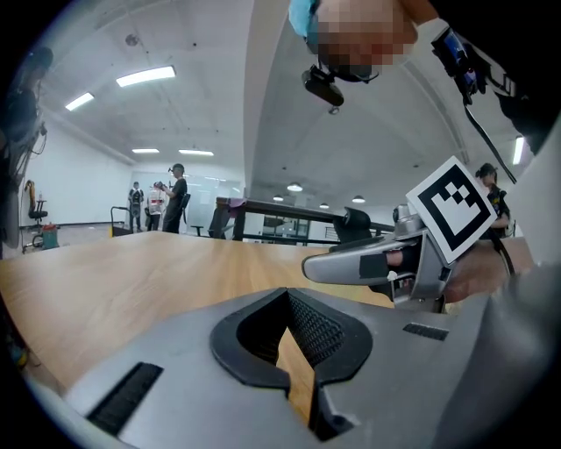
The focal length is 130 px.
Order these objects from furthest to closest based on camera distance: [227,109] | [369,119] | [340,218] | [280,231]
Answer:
[280,231], [227,109], [369,119], [340,218]

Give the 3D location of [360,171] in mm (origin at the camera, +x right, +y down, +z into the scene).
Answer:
(2784, -1857, 4149)

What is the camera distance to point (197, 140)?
13.159 ft

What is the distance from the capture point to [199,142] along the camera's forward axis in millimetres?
4130

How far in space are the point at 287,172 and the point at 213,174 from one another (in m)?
3.242

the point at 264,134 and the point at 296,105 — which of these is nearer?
the point at 296,105

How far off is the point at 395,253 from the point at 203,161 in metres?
6.545

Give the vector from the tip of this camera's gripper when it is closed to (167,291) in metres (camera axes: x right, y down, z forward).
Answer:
(-0.213, 0.069, 0.066)

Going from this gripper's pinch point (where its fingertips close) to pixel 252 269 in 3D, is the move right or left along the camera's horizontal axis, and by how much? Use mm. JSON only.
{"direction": "left", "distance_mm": 97}

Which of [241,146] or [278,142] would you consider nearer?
[278,142]

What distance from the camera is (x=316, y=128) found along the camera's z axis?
2.793 m

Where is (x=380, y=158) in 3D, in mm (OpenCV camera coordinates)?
(2997, -1991, 3253)

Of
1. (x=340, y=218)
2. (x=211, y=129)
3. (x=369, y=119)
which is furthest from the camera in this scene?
(x=211, y=129)

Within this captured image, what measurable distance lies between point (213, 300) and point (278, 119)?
11.784ft

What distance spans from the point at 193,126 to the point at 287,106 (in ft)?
10.638

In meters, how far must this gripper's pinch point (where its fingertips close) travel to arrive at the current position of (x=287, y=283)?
0.218

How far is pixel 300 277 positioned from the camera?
1.154 feet

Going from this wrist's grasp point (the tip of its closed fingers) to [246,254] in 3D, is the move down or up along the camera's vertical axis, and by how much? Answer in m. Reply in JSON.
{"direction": "down", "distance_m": 0.073}

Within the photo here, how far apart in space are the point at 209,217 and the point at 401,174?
24.378 ft

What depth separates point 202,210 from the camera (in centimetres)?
477.4

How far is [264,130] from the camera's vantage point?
9.988 ft

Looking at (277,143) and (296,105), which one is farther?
(277,143)

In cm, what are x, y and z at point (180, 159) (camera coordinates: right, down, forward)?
(-430.9, -269.8, 440.2)

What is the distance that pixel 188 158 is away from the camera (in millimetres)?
4508

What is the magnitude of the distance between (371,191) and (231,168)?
6.385 meters

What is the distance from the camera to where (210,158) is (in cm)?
488.6

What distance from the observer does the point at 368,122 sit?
7.294 ft
